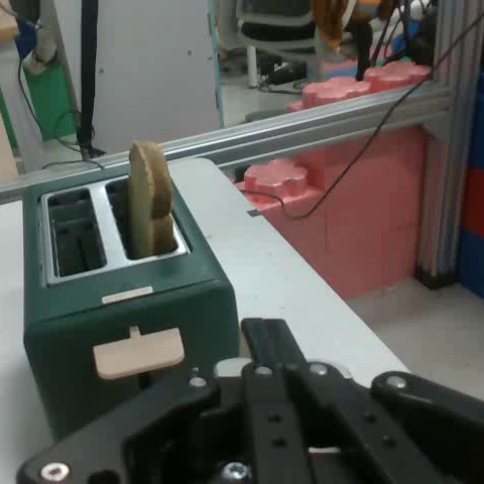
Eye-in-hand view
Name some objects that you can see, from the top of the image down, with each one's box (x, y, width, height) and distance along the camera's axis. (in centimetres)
office chair: [235, 0, 121, 81]; 174.0 cm
pink plastic block: [315, 81, 56, 25]; 123.5 cm
bread slice: [129, 141, 47, 117]; 39.3 cm
pink plastic block: [244, 158, 64, 41]; 126.6 cm
green toaster: [23, 165, 216, 274]; 36.5 cm

